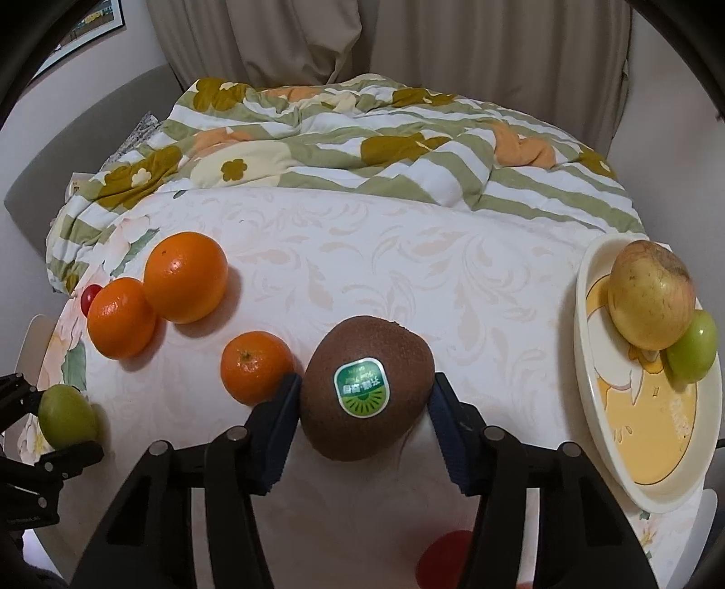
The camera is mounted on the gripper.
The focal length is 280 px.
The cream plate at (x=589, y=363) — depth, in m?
0.095m
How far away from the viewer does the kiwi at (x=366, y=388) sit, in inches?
3.6in
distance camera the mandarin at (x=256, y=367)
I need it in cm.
11.2cm
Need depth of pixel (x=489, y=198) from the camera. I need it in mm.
486mm
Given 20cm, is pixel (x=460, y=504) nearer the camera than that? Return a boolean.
true
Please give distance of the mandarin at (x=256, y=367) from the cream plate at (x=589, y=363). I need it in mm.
151mm
